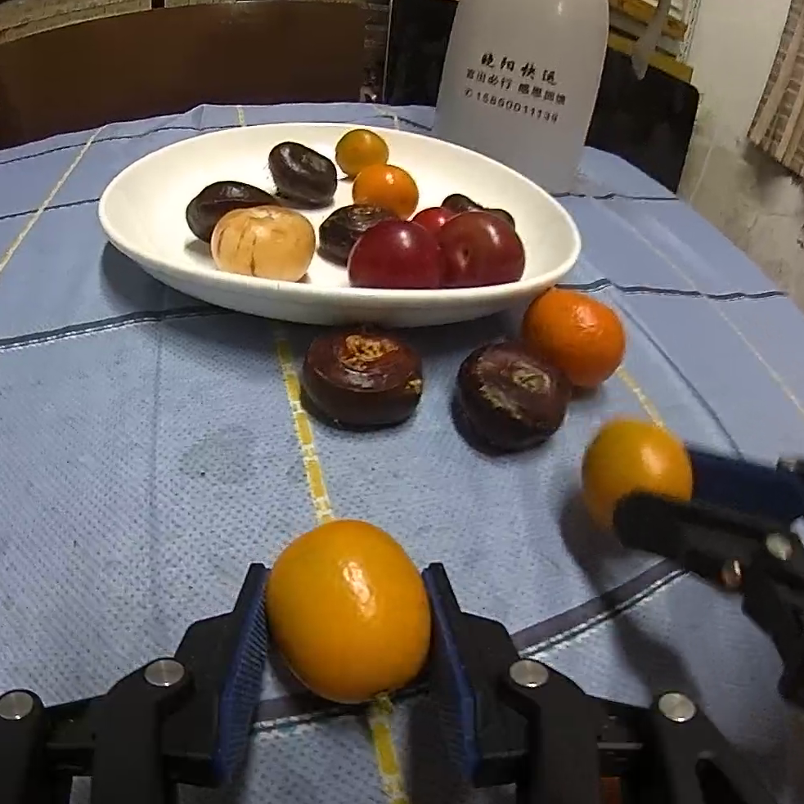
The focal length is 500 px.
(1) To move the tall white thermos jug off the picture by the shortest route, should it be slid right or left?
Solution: Right
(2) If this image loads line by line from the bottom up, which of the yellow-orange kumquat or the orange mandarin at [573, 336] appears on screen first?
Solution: The yellow-orange kumquat
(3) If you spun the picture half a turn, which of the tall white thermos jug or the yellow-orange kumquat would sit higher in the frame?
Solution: The yellow-orange kumquat
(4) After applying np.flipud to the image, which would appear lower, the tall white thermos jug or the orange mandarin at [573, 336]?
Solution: The tall white thermos jug
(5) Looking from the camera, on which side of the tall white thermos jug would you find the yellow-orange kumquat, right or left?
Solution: Left
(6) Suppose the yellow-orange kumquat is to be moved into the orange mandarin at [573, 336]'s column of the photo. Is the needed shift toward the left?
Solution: No
